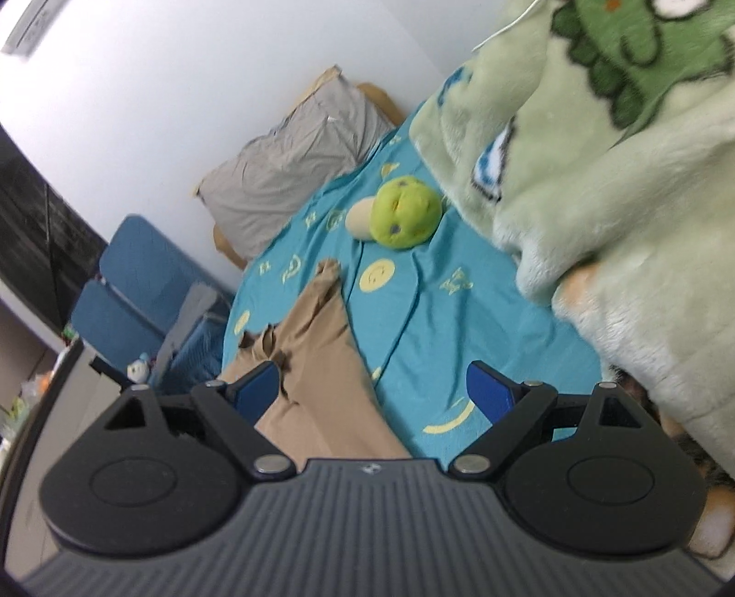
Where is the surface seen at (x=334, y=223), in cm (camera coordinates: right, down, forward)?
(-9.4, -15.4, 84.0)

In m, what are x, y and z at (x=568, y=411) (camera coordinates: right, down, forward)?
(0.055, 0.035, 0.079)

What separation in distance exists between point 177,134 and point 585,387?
1452 mm

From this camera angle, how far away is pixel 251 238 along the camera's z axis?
111.4cm

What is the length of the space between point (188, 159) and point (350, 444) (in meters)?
1.277

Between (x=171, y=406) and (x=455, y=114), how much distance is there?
328mm

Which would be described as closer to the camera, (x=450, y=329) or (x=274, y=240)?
(x=450, y=329)

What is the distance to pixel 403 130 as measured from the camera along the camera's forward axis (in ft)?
3.201

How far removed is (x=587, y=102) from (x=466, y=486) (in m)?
0.215

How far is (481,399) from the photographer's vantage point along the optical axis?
0.115 meters

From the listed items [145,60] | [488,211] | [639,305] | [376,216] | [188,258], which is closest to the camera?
[639,305]

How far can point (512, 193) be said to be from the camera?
0.722 feet

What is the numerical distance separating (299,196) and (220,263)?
577 millimetres

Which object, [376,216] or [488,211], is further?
[376,216]

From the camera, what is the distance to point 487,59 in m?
0.241

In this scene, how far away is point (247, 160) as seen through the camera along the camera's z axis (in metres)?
1.062

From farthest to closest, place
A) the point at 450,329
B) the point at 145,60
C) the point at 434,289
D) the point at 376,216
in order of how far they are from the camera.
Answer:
the point at 145,60 > the point at 376,216 > the point at 434,289 > the point at 450,329

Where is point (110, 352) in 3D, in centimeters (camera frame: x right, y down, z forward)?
(-134.0, 34.3, 133.3)

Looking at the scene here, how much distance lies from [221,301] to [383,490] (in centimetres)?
127.6

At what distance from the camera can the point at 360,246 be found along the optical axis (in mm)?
654

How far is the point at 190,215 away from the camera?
1.267 m

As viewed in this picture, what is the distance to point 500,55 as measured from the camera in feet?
0.743

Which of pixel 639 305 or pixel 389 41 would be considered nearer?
pixel 639 305
